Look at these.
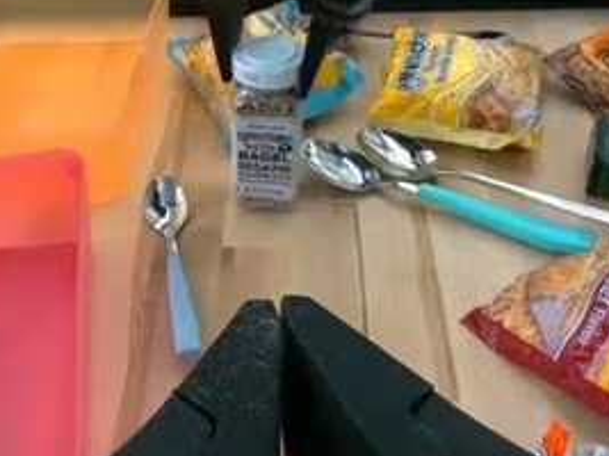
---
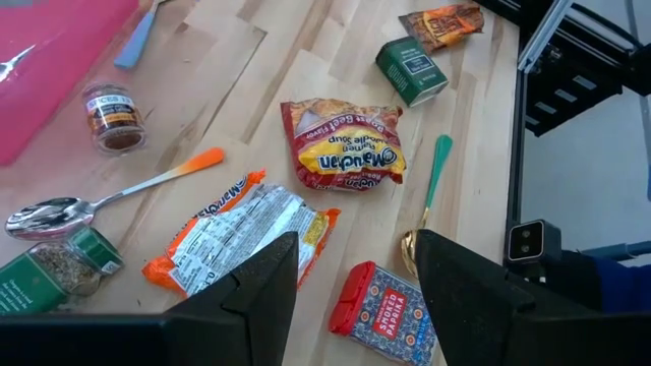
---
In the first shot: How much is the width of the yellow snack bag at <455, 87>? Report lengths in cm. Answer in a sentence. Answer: The yellow snack bag at <455, 87> is approximately 10.8 cm in width.
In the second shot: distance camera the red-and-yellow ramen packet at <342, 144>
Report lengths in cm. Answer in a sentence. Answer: The photo places the red-and-yellow ramen packet at <342, 144> at a depth of 32.7 cm.
